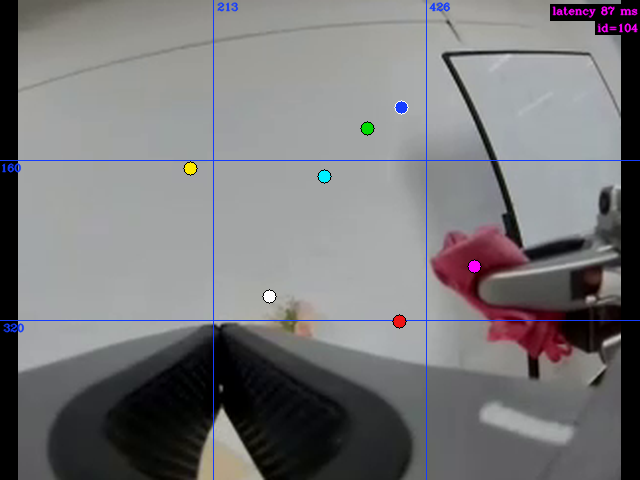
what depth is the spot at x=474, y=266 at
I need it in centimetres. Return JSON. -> {"result_cm": 23.2}
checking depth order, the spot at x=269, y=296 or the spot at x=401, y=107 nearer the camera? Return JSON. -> {"result": "spot at x=269, y=296"}
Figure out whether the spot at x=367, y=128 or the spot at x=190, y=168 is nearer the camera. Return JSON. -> {"result": "spot at x=190, y=168"}
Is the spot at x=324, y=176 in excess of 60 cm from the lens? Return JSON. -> {"result": true}
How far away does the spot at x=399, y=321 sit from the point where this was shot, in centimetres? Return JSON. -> {"result_cm": 111.1}
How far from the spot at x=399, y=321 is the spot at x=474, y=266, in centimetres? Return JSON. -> {"result_cm": 93.4}
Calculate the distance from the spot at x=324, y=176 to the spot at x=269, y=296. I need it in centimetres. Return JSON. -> {"result_cm": 46.5}
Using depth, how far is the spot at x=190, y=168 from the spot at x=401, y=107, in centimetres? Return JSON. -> {"result_cm": 90.3}
